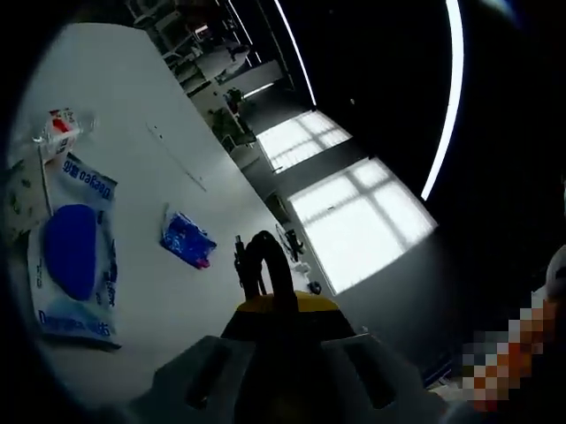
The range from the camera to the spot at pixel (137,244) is 20.6 cm.
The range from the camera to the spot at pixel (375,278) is 205.6 cm.
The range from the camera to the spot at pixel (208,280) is 34.3 cm.
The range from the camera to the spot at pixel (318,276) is 232.1 cm.
